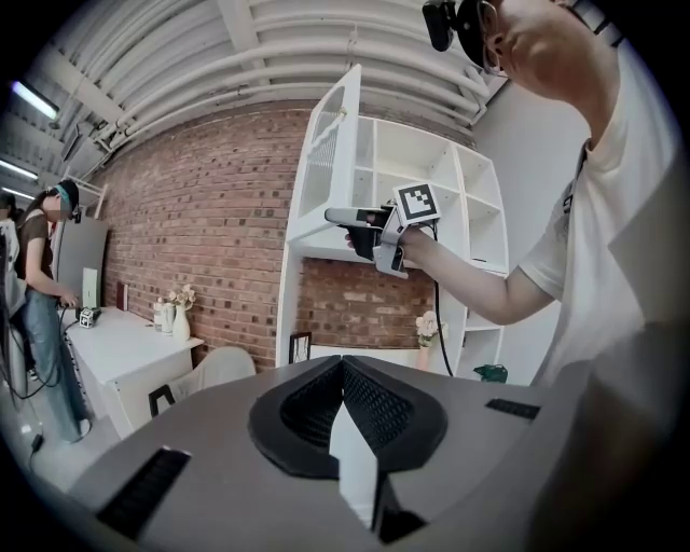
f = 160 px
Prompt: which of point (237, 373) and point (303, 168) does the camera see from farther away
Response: Point (237, 373)

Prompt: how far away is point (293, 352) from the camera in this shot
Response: Roughly 646 millimeters

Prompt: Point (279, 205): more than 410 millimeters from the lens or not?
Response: Yes

